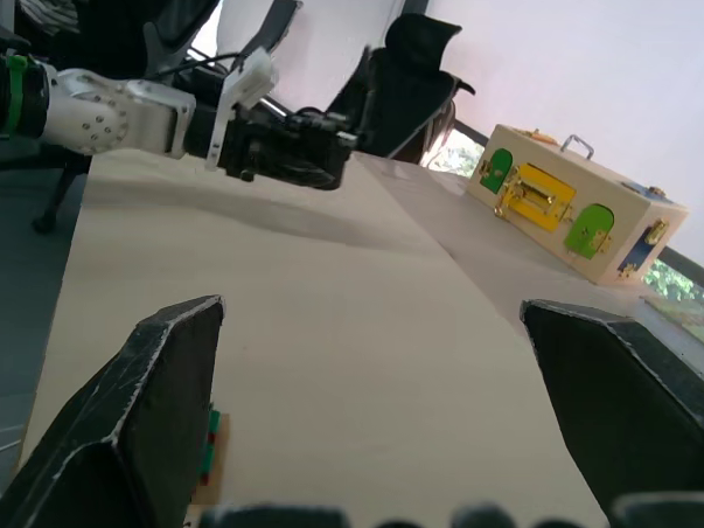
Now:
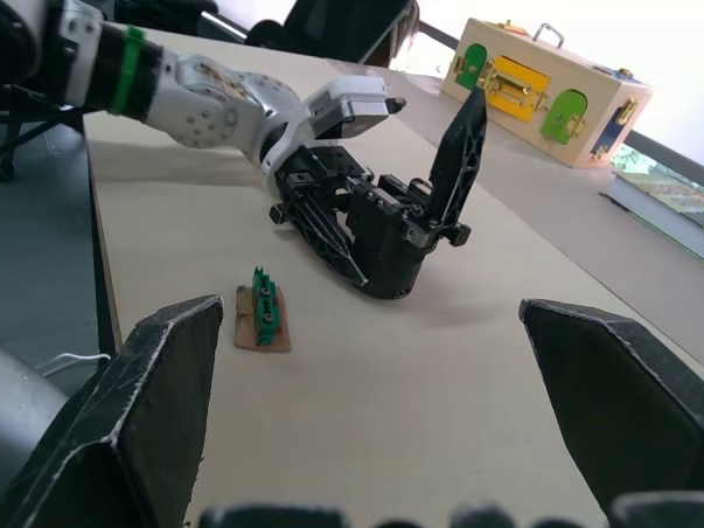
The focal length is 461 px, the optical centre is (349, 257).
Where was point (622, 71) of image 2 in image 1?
[653, 190]
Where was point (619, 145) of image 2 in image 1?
[650, 263]
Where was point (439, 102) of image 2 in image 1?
[462, 202]
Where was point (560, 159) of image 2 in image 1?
[584, 273]
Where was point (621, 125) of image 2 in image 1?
[651, 245]
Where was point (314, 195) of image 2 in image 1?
moved
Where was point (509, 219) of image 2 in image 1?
[516, 341]
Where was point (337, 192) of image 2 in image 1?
moved
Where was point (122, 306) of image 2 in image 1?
[33, 423]
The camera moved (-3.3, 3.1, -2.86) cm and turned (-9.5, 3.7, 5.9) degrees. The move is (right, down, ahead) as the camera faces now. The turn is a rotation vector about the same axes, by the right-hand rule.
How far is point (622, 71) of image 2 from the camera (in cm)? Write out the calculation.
Same point in image 1: (653, 190)
Lens distortion: small
With the camera's turn undone = (653, 190) rotated by (9.5, -3.7, -5.9) degrees = (612, 84)
Shift in y = 84 − 71 = 13 px
Pixels from centre = 84 − 257 = -173 px
Depth = (focal length × move down − pixels from centre × move ahead) / shift = (461 × 3.1 − (-173) × (-2.86)) / 13 = (1429.1 − 494.78) / 13 = 934.32 / 13 = 71.9 cm
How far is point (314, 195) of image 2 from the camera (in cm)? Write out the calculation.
Same point in image 1: it moved, so can't triangulate
Depth by eye ≈ 31.2 cm
